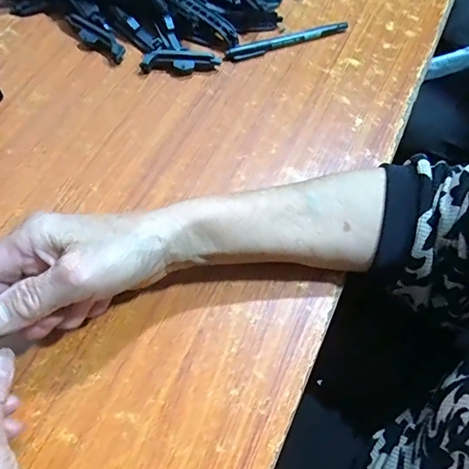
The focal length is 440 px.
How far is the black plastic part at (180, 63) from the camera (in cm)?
42.7
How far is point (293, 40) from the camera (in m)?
0.447
